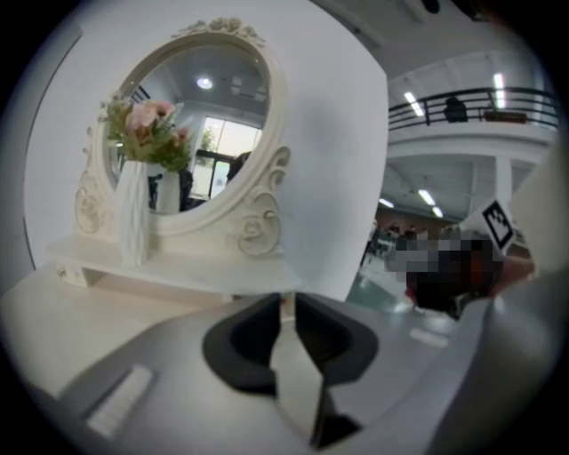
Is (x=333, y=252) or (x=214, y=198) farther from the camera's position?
(x=333, y=252)

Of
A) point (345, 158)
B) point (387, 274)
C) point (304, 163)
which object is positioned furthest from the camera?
point (387, 274)

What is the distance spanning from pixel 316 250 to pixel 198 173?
0.466 metres

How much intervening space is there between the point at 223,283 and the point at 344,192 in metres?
0.486

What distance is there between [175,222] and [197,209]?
6.4cm

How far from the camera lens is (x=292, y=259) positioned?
1.518 feet

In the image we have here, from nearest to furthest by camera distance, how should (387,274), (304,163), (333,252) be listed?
(304,163), (333,252), (387,274)

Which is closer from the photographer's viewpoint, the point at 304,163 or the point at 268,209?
the point at 268,209

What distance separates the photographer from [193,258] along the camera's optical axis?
11.59 inches

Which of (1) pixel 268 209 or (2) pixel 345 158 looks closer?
(1) pixel 268 209

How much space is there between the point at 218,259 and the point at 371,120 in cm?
80.7

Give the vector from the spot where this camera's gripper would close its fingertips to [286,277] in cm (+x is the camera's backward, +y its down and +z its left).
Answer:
(-21.2, 7.1, 0.4)

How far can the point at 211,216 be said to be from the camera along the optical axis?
0.291 m

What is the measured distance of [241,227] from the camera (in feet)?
1.058

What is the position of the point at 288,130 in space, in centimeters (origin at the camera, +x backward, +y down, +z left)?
(-34.6, -29.0, -0.9)

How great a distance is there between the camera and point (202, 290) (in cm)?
21.2

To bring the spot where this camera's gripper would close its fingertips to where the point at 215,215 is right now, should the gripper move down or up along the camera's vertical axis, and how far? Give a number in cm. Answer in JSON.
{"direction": "up", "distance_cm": 8.3}

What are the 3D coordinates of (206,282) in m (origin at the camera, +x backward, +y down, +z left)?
(-0.233, 0.108, 0.155)

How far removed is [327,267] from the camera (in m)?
0.539

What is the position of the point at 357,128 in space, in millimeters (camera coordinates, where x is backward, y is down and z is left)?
(-430, -404, -293)

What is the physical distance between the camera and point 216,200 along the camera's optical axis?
0.939 ft

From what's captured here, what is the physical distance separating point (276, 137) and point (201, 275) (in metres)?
0.363

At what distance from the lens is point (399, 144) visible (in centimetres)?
175.2

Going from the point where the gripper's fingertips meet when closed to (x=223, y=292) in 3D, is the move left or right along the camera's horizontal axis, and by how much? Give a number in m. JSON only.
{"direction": "left", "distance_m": 0.124}

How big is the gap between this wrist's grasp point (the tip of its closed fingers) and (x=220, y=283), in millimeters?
197

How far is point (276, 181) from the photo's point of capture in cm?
37.3

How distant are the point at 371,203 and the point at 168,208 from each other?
773 millimetres
